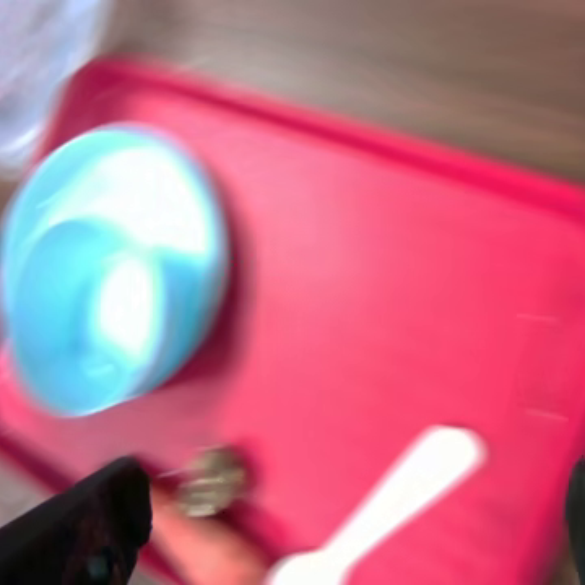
left shift needed to align gripper with the white spoon at (x=442, y=457)?
no
What's the remaining forward stroke to the white spoon at (x=442, y=457) in cm?
14.7 centimetres
